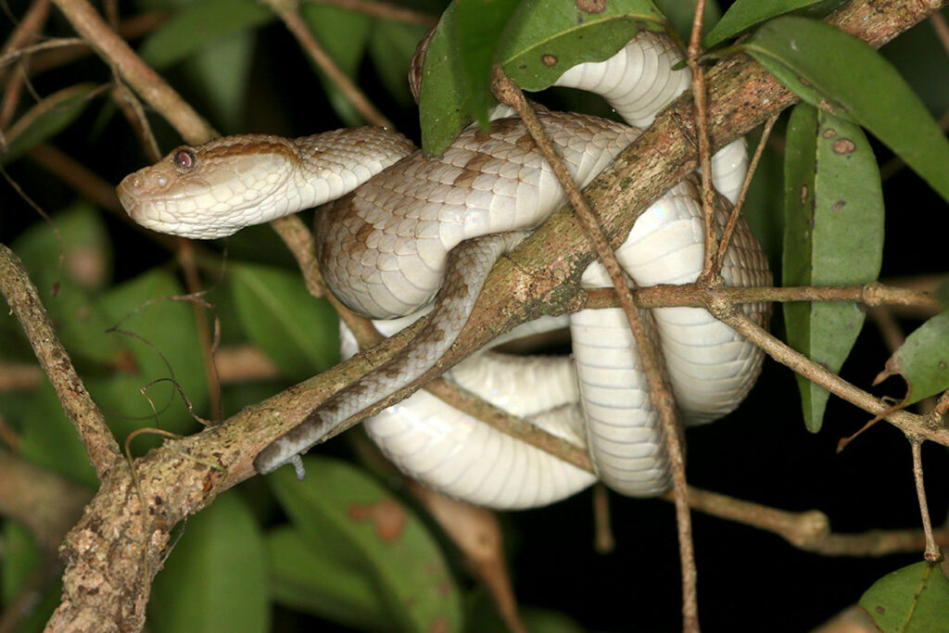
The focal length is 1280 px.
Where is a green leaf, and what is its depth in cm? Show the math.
Position in the image: (828, 237)
Opposite edges: (815, 431), (831, 115)
Size in pixels = √((831 - 815)² + (431 - 115)²) = 316 px
Real size ≈ 8.3 cm
Distance from the camera = focal length · real size / size in pixels = 1280 · 8.3 / 316 = 33.6 cm
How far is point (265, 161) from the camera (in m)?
0.378
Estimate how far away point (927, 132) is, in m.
0.275
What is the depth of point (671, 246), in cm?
36.0
